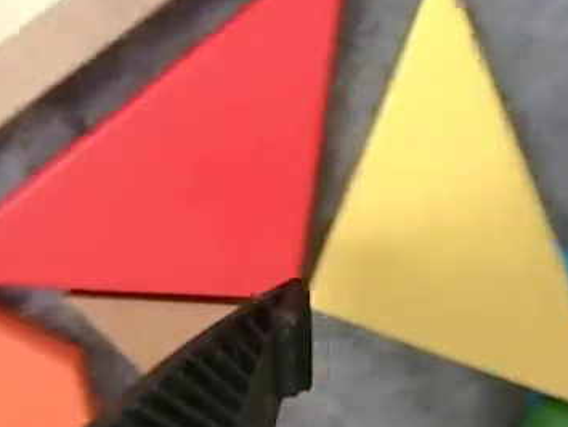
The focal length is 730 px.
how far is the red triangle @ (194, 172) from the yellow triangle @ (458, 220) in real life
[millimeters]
51 millimeters
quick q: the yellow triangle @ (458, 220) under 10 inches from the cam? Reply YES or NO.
YES
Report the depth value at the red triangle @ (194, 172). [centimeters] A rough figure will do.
13 centimeters
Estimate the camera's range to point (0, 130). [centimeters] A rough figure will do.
14 centimeters
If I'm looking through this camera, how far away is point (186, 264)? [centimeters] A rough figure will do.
14 centimeters
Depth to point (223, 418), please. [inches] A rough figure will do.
4 inches
